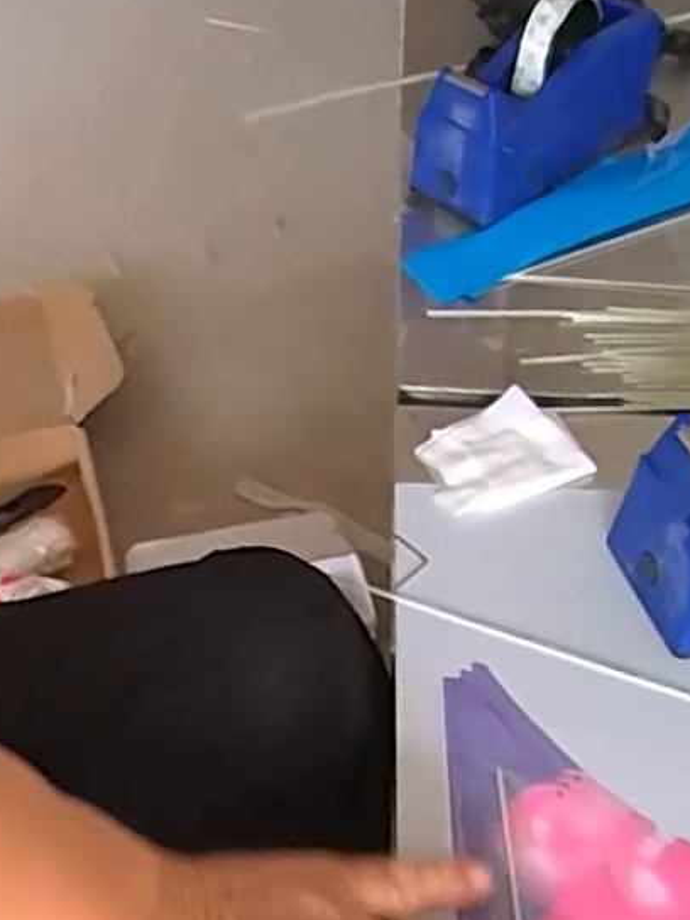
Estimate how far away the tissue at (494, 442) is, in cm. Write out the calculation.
Edges: (434, 501), (565, 426)
Physical span: about 7.9 cm
Apparent span = sqrt((565 - 434)^2 + (501 - 426)^2) = 151 px
Focal length: about 1000 px
Distance = focal length * physical span / apparent span = 1000 * 7.9 / 151 = 52.3 cm
